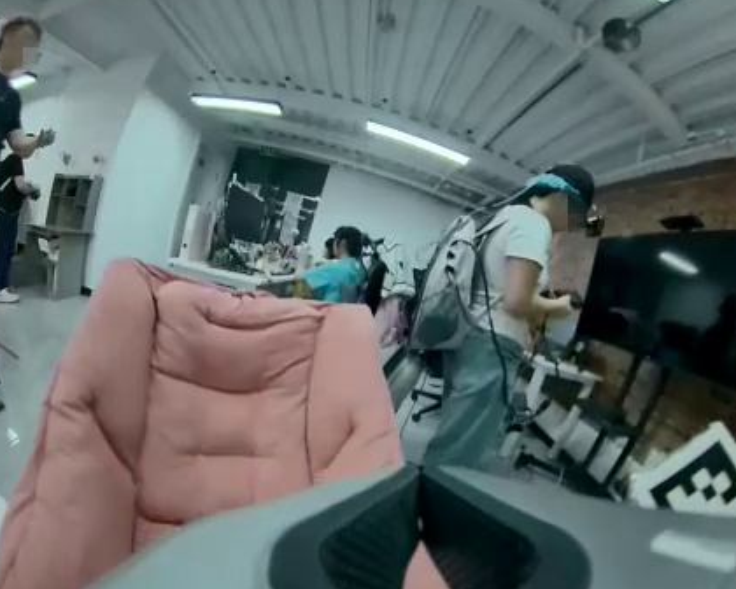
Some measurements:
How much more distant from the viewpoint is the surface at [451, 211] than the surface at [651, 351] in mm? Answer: 3349 millimeters
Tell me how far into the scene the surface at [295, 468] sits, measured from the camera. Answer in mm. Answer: 475 millimeters
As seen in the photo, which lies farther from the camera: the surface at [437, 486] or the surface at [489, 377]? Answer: The surface at [489, 377]
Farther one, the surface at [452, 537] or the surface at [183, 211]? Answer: The surface at [183, 211]
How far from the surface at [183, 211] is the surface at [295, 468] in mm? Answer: 4175 millimeters
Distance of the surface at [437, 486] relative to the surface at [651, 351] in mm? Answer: 1615 millimeters
